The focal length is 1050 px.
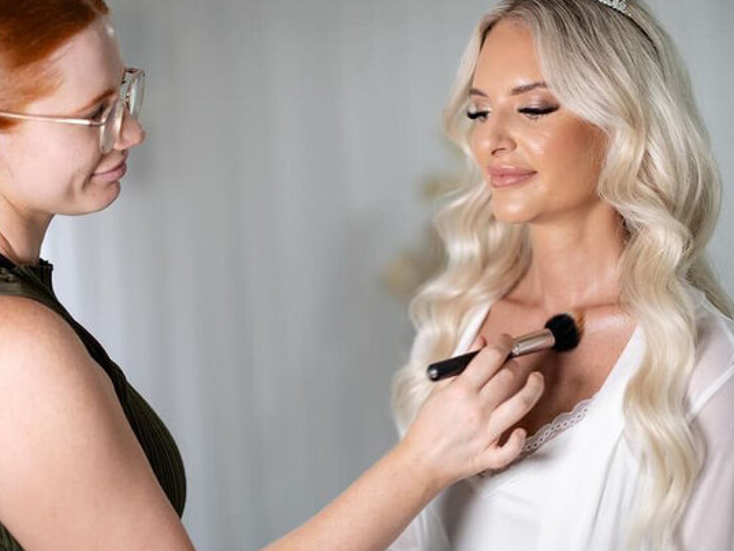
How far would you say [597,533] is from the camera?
4.72 feet

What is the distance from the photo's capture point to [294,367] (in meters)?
3.87

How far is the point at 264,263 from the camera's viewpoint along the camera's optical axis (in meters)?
3.83

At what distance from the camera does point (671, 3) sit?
4104mm

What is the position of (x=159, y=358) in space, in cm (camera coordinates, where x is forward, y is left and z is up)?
(377, 74, -30)

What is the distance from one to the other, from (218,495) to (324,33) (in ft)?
5.66

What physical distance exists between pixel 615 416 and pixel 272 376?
249 cm

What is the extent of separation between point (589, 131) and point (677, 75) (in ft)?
0.62

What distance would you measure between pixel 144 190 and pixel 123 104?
8.44 ft

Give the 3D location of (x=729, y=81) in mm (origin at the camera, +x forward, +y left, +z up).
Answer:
(4143, -1456, 781)

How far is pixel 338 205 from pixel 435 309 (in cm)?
197

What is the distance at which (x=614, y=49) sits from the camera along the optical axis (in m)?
1.58

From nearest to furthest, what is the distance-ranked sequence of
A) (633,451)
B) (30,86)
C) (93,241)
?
(30,86), (633,451), (93,241)

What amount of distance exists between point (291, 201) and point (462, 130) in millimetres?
1940

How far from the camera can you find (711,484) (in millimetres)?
1443

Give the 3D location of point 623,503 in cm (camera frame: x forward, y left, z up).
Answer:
(146, -36, -32)

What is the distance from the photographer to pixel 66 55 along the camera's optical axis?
3.69ft

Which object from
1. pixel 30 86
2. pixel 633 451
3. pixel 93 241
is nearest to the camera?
pixel 30 86

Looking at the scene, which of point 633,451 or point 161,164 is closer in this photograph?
point 633,451

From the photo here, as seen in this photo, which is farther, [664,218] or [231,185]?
[231,185]

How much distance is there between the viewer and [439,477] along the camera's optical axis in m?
1.17

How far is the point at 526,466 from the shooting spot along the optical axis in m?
1.53

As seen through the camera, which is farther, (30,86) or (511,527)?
(511,527)
